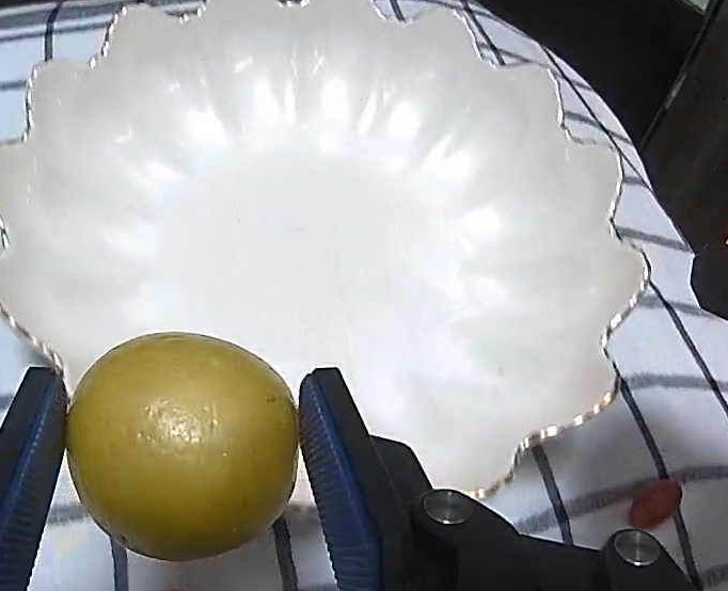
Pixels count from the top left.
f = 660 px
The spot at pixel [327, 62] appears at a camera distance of 0.349 metres.
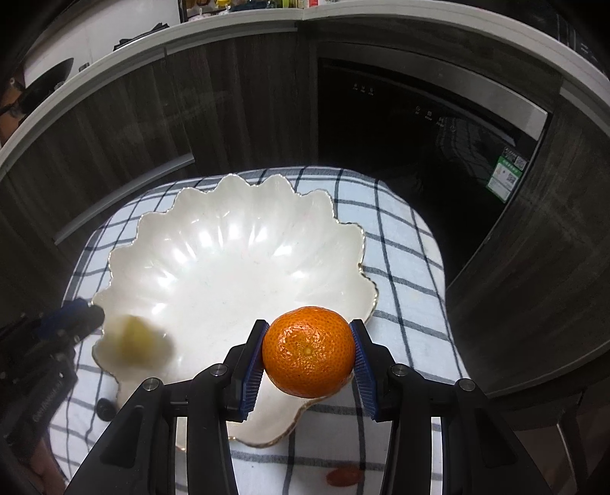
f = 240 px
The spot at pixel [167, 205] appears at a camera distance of 0.343 metres.
